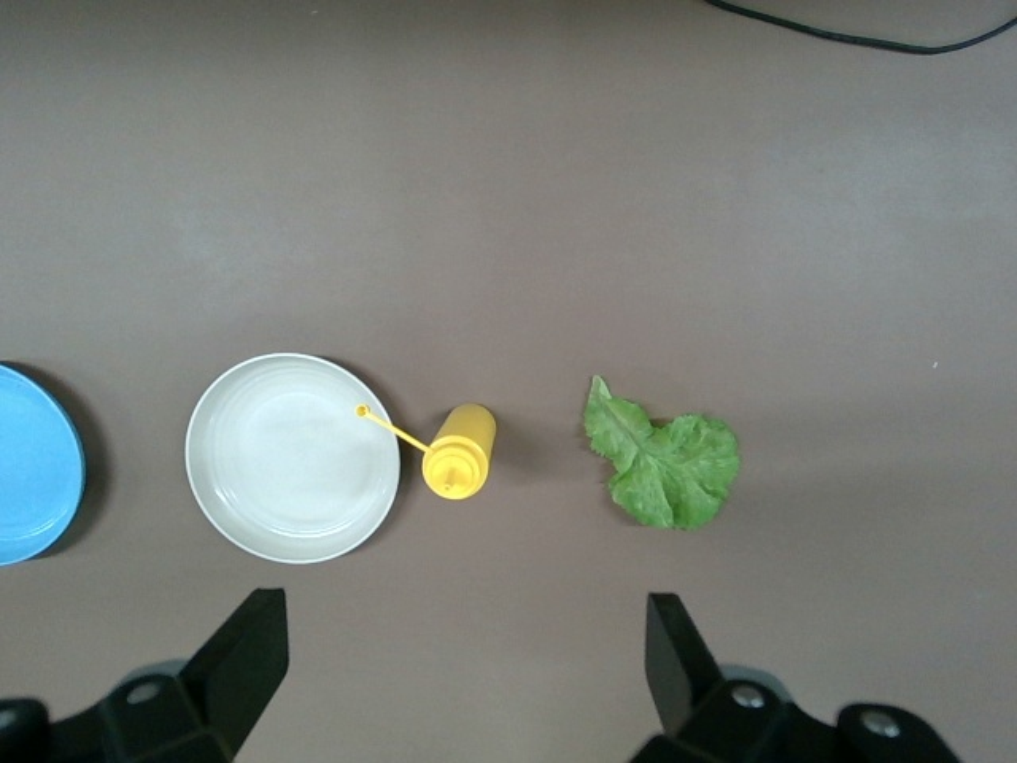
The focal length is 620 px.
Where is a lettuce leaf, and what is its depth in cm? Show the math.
Pixel: (676, 468)
Edge pixels: (589, 438), (728, 489)
Size in pixels = √((728 - 589)² + (489 - 438)²) = 148 px
Physical size ≈ 13.9 cm
Distance from the camera = focal length · physical size / size in pixels = 620 · 13.9 / 148 = 58.2 cm
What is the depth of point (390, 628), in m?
0.607
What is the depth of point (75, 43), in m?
0.537
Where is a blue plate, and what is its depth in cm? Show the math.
Pixel: (40, 445)
Edge pixels: (42, 388), (42, 550)
Size in pixels = 550 - 388 = 162 px
Physical size ≈ 15.5 cm
Distance from the camera = focal length · physical size / size in pixels = 620 · 15.5 / 162 = 59.3 cm
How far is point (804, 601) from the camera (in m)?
0.596
